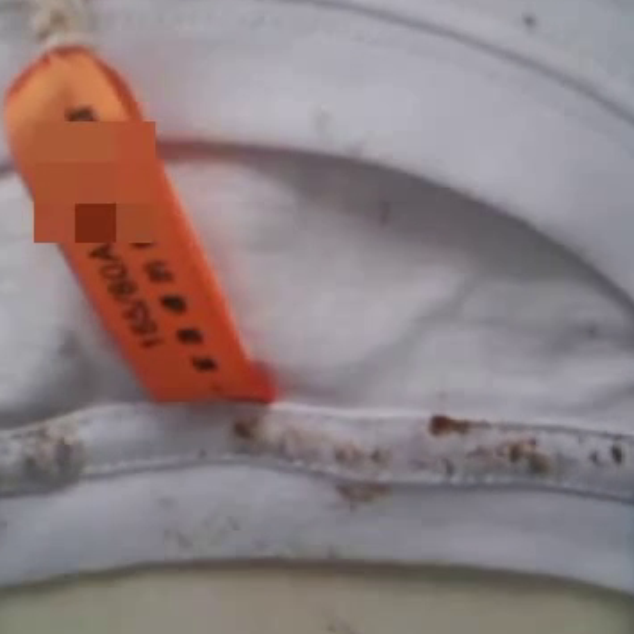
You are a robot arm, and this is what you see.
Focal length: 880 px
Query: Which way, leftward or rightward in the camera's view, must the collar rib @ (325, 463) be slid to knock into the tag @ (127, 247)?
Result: Leftward
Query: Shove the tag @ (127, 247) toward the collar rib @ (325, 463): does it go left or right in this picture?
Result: Right
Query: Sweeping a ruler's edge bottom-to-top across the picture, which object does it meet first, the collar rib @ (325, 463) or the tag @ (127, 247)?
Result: The collar rib
